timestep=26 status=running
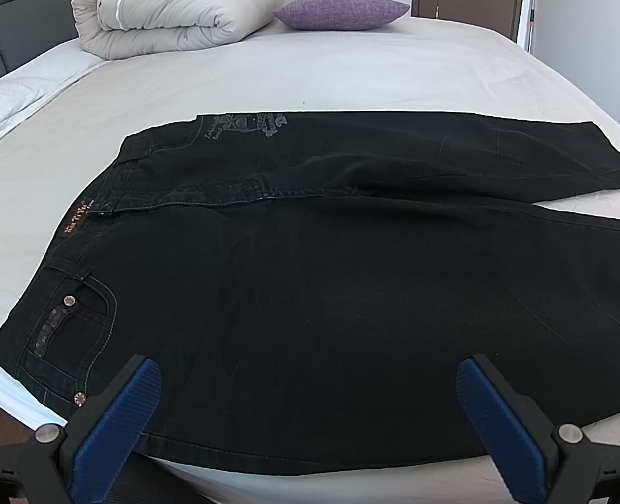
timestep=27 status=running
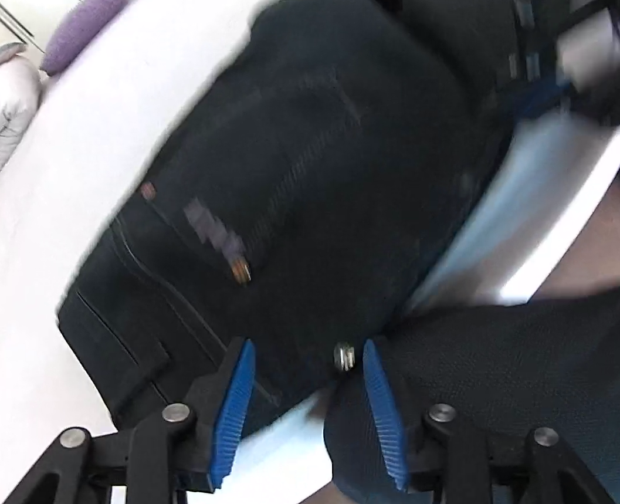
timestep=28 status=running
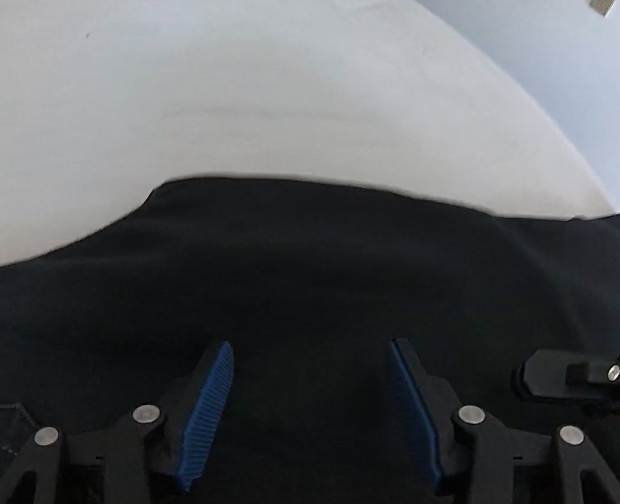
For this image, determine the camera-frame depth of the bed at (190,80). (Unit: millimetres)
Along the camera's viewing axis, the bed at (190,80) is 245 millimetres out.
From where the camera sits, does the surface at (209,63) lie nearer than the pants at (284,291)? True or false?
false
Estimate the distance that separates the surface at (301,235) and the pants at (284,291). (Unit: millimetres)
distance from the surface at (301,235) to the pants at (284,291) is roughly 29 millimetres
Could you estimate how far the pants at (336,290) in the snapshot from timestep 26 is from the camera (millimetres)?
The pants at (336,290) in the snapshot from timestep 26 sits 234 millimetres from the camera.
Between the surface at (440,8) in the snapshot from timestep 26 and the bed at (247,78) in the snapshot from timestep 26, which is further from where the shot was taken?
Comparing the surface at (440,8) in the snapshot from timestep 26 and the bed at (247,78) in the snapshot from timestep 26, the more distant object is the surface at (440,8) in the snapshot from timestep 26.
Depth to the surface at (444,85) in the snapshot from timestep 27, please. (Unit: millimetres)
The range from the camera to the surface at (444,85) in the snapshot from timestep 27 is 148 millimetres.
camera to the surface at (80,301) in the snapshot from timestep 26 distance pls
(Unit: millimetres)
The surface at (80,301) in the snapshot from timestep 26 lies at roughly 223 millimetres from the camera.
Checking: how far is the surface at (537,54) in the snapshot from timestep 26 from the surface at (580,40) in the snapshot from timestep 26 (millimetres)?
The distance of the surface at (537,54) in the snapshot from timestep 26 from the surface at (580,40) in the snapshot from timestep 26 is about 976 millimetres.
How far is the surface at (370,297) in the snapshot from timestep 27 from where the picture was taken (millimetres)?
The surface at (370,297) in the snapshot from timestep 27 sits 143 millimetres from the camera.
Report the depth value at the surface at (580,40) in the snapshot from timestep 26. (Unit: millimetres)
Along the camera's viewing axis, the surface at (580,40) in the snapshot from timestep 26 is 1737 millimetres out.
